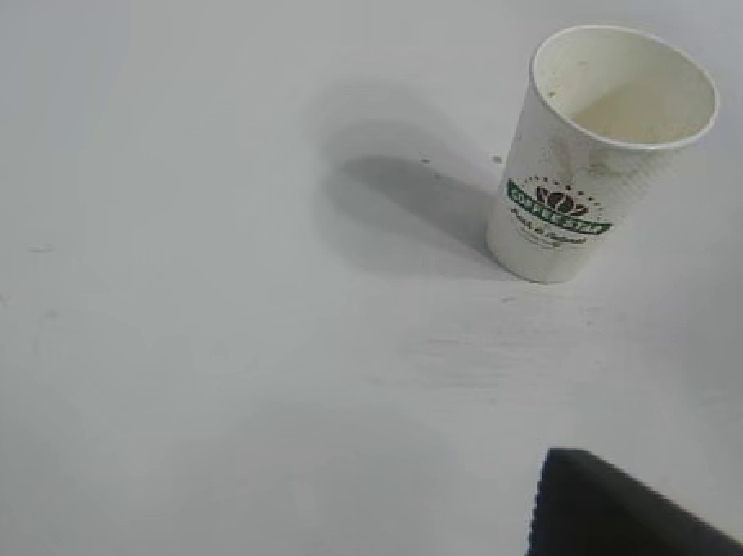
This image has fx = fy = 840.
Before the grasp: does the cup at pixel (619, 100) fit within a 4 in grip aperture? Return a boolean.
true
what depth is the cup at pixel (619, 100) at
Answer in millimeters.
447 mm
